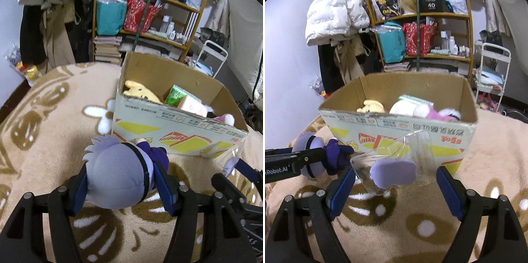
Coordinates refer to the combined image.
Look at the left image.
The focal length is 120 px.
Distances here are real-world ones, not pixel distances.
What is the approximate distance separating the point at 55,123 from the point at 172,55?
3.188 ft

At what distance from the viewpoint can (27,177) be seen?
0.151 metres

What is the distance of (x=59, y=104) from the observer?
0.795 ft

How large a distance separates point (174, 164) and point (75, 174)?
0.572 ft

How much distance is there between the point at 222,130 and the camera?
150 millimetres

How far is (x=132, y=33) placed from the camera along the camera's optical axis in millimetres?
651

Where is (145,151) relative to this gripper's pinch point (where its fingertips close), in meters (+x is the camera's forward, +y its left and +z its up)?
(0.005, -0.025, 0.013)

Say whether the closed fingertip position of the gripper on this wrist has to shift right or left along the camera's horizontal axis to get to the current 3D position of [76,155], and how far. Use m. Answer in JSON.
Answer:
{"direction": "left", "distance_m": 0.082}

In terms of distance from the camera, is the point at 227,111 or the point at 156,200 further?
the point at 227,111

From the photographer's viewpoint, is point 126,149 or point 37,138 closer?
point 126,149

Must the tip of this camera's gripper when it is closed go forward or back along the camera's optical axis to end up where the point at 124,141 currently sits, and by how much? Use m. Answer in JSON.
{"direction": "forward", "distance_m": 0.066}

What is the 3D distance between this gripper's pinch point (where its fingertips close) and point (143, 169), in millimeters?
35

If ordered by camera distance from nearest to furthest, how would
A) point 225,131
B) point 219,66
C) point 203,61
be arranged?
1. point 225,131
2. point 219,66
3. point 203,61

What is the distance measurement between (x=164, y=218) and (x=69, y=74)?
43.0cm

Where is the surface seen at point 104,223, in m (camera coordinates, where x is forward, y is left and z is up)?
(0.146, 0.038, -0.139)

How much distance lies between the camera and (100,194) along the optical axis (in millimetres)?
92

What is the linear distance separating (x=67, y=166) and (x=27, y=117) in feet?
0.520

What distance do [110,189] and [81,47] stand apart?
1.080 metres

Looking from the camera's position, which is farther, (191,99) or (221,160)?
(221,160)

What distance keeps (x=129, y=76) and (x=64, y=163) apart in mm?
211

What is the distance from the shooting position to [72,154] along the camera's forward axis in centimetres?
19.0

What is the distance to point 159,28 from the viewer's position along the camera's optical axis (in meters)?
0.685

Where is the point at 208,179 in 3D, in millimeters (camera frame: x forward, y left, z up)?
(216, -166, -101)

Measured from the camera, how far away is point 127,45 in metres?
0.764

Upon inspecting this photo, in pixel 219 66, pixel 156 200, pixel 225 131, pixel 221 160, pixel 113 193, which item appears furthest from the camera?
pixel 219 66

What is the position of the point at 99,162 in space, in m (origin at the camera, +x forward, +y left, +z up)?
(0.094, 0.025, -0.024)

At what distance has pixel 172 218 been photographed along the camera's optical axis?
0.168m
